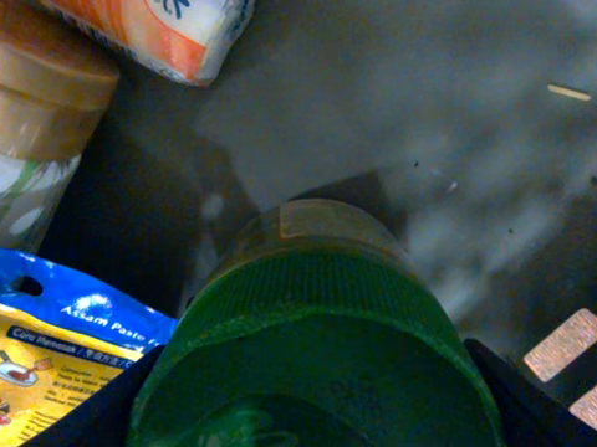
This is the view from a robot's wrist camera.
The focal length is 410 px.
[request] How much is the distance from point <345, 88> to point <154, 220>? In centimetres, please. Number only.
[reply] 8.0
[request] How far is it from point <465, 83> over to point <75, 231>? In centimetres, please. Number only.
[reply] 14.4
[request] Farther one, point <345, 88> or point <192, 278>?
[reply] point <192, 278>
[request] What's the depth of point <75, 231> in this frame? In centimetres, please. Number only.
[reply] 14.9
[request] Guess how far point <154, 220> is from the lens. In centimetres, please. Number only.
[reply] 14.6
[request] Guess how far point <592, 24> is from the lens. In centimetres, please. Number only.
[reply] 11.9
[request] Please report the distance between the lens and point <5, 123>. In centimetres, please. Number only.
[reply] 9.9
